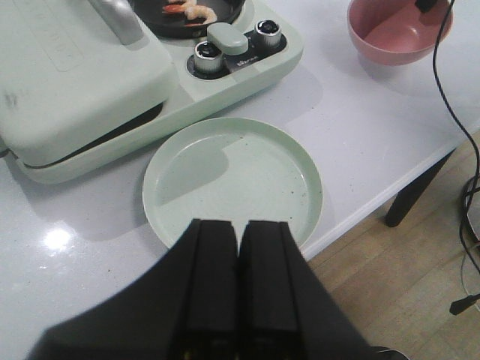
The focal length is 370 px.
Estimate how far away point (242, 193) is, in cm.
39.2
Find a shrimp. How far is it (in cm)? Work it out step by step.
Position in the image: (211, 16)
Edges: (186, 16), (215, 14)
Size in pixels = √((215 - 186)² + (16 - 14)²) = 29 px
Real size ≈ 3.7 cm
Depth = focal length × real size / size in pixels = 370 × 3.7 / 29 = 47.2 cm
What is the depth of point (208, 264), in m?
0.09
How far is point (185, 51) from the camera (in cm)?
43.6
